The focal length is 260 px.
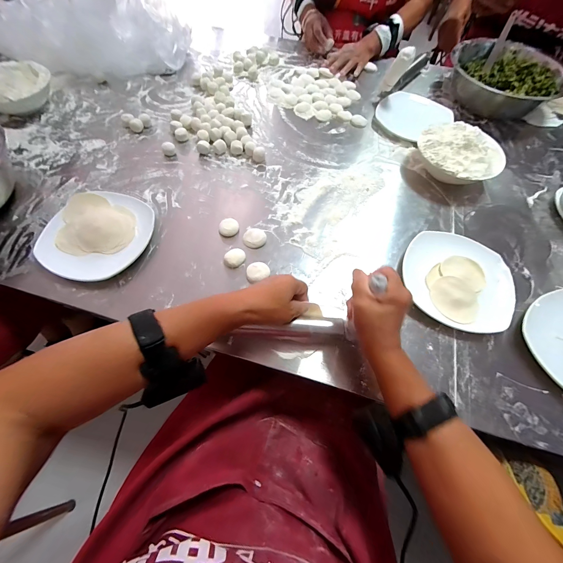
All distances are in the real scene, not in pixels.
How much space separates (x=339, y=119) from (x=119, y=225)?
1.838 feet

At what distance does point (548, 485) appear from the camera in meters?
0.350

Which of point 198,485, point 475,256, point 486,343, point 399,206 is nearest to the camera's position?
point 198,485

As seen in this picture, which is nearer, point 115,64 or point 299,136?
point 299,136

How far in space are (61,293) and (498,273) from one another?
0.727 meters

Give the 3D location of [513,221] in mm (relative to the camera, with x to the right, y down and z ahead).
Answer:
(468, -121, 527)

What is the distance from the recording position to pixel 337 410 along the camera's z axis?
424mm

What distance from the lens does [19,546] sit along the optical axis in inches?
28.02

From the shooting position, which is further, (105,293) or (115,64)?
(115,64)

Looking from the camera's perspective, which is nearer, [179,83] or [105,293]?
[105,293]

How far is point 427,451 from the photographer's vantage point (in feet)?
0.872

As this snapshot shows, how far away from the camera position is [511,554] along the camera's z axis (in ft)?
0.689

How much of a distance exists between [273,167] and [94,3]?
0.596 m

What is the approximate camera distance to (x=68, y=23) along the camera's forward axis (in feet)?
2.018

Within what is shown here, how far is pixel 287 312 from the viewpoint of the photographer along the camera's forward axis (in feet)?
1.085

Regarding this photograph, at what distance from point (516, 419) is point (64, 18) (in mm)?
1187

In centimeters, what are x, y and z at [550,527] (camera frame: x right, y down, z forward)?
(34.5, 31.5, 33.4)

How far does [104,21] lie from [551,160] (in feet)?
3.717

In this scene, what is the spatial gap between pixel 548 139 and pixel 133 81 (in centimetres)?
106.3

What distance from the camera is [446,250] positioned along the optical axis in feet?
1.523

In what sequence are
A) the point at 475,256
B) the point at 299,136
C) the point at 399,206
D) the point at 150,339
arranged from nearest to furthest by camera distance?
the point at 150,339 → the point at 475,256 → the point at 399,206 → the point at 299,136

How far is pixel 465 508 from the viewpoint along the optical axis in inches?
9.39

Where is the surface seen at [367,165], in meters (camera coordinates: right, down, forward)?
(0.192, -0.259, 0.580)
